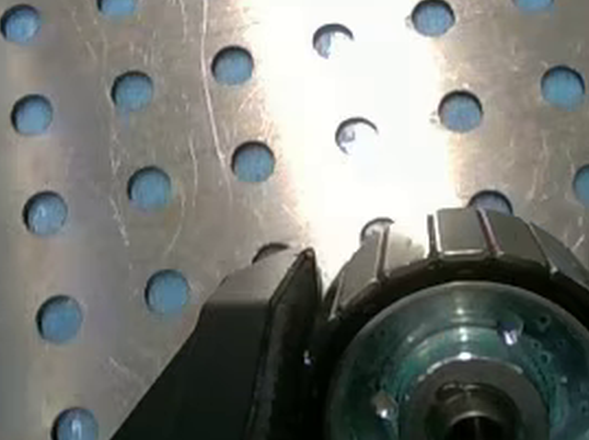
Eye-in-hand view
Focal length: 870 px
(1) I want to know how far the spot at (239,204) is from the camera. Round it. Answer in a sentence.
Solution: From the lens, the spot at (239,204) is about 12cm away.
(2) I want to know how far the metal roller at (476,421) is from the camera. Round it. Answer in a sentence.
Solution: From the lens, the metal roller at (476,421) is about 9cm away.
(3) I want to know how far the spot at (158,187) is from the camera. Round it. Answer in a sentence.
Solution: From the lens, the spot at (158,187) is about 13cm away.
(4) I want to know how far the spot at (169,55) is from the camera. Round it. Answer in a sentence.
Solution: From the lens, the spot at (169,55) is about 13cm away.
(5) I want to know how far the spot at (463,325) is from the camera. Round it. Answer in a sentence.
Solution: From the lens, the spot at (463,325) is about 9cm away.
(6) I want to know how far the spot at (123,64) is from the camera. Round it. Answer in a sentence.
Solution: From the lens, the spot at (123,64) is about 13cm away.
